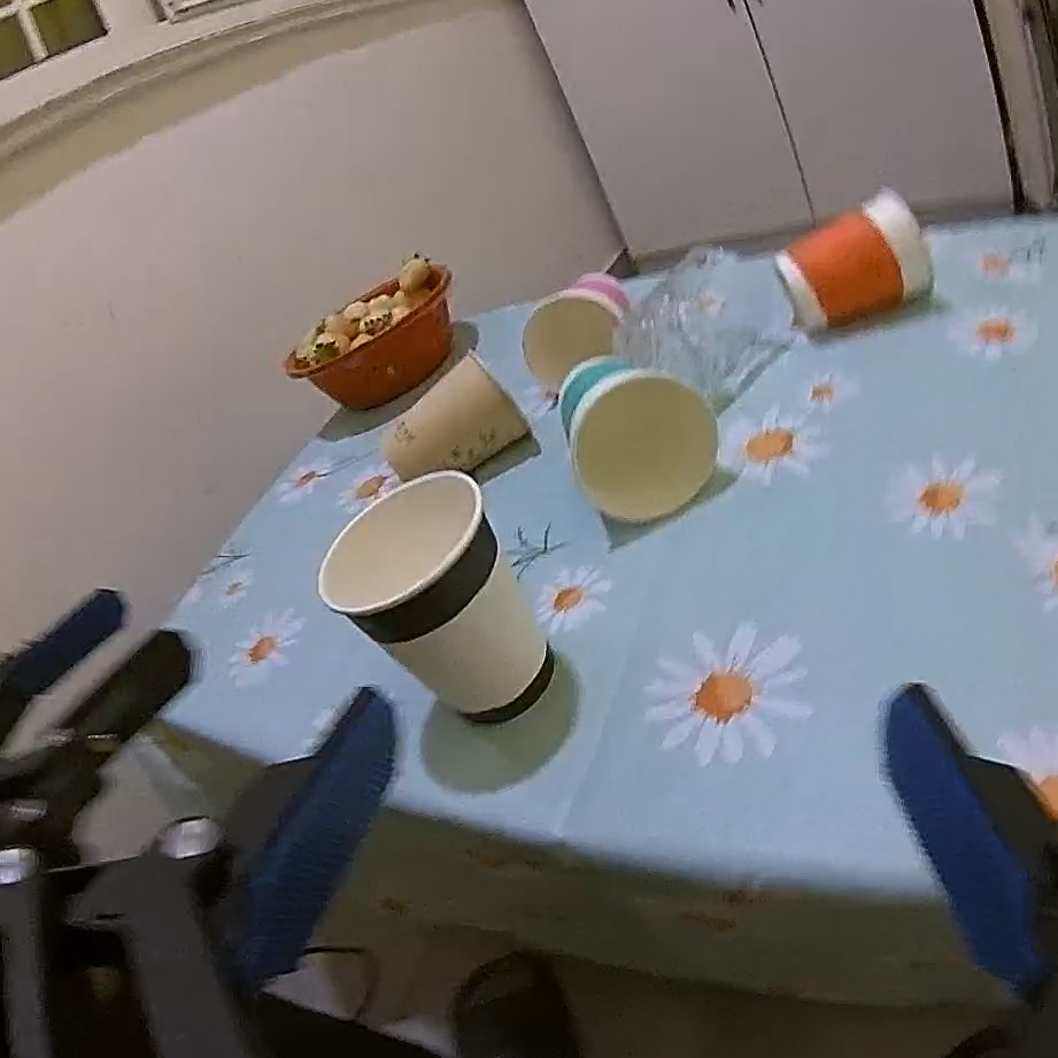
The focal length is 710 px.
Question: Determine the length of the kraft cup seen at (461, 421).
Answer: 3.5 inches

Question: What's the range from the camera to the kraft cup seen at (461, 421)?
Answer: 17.1 inches

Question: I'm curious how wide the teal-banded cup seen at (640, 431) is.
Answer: 2.9 inches

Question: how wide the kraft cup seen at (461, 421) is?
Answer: 2.3 inches

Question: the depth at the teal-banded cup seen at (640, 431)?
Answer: 13.4 inches

